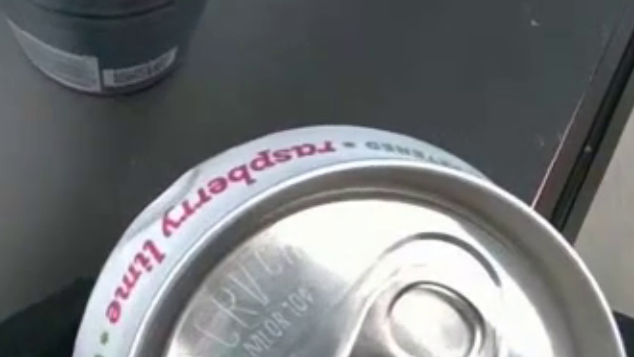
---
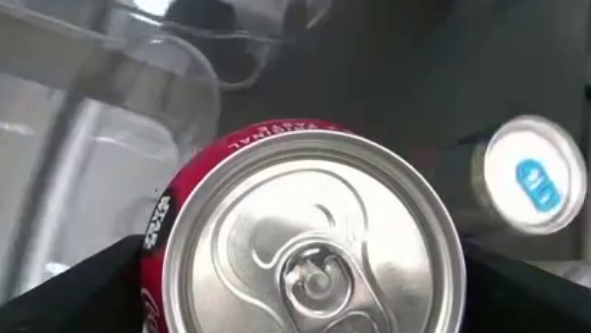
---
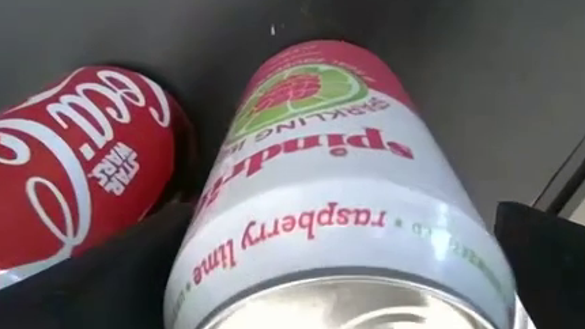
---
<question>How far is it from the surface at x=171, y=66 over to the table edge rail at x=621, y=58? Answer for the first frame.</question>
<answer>15.2 centimetres</answer>
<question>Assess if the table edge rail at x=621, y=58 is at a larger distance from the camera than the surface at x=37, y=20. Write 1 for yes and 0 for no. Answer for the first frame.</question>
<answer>1</answer>
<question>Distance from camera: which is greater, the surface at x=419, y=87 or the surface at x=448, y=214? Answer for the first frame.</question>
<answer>The surface at x=419, y=87</answer>
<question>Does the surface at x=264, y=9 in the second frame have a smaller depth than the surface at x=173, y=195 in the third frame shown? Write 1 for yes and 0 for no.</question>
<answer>0</answer>
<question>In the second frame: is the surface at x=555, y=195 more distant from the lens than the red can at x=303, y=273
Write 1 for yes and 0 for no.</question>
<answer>1</answer>
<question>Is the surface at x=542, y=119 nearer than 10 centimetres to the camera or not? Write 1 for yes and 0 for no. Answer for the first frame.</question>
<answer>0</answer>
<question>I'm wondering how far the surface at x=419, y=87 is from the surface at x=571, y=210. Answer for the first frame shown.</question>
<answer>6.6 centimetres</answer>
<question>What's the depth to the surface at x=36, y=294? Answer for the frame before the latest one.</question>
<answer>7.2 centimetres</answer>
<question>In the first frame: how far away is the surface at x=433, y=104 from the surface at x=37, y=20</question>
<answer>12.4 centimetres</answer>
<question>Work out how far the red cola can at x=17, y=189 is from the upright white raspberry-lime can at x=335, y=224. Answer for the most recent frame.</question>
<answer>7.4 centimetres</answer>
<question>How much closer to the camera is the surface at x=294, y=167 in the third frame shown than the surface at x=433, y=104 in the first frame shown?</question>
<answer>12.4 centimetres</answer>
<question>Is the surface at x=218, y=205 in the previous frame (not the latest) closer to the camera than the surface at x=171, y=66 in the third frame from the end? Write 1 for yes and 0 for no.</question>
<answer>1</answer>
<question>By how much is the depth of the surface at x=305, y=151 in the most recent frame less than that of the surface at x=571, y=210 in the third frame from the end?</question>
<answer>13.5 centimetres</answer>
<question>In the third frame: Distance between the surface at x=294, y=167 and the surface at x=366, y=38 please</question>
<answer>10.4 centimetres</answer>
